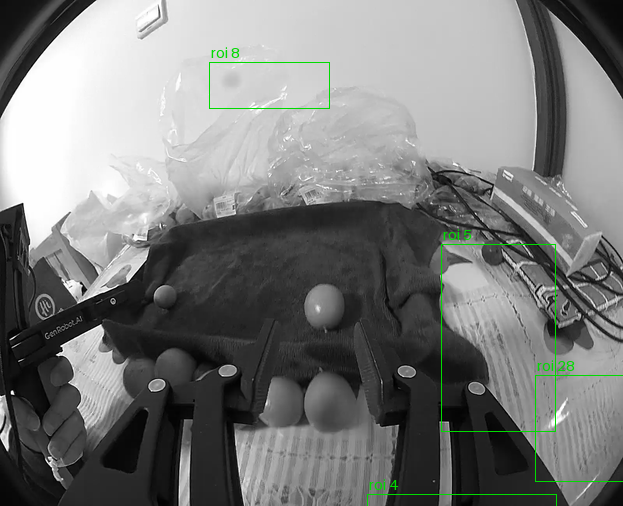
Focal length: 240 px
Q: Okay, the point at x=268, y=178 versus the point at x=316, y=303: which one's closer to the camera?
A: Going with the point at x=316, y=303.
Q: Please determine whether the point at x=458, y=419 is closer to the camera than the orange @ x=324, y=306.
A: yes
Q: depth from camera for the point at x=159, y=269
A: Roughly 28.2 cm from the viewpoint.
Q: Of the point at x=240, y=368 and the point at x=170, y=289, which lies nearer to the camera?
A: It's the point at x=240, y=368.
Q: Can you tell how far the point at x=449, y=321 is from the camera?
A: It's roughly 17.3 cm from the lens.
